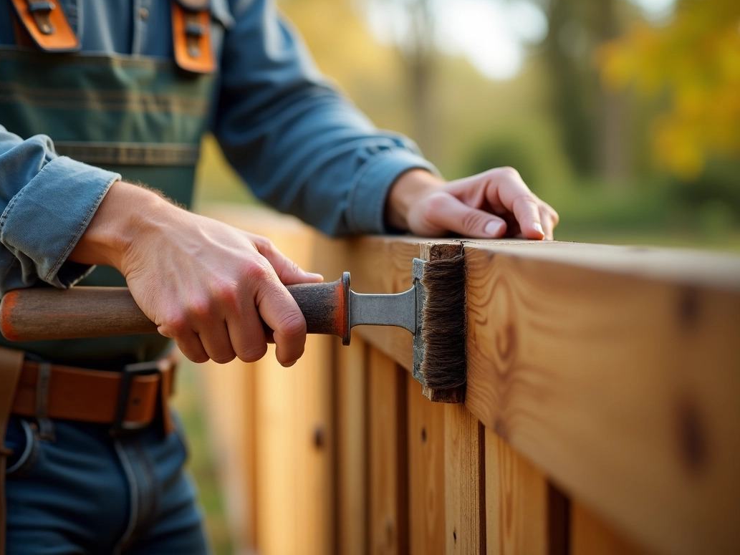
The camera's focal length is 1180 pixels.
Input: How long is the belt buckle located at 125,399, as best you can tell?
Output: 63mm
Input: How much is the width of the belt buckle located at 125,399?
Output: 43mm
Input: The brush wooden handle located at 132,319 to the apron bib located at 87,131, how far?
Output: 253mm
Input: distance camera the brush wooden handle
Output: 792mm
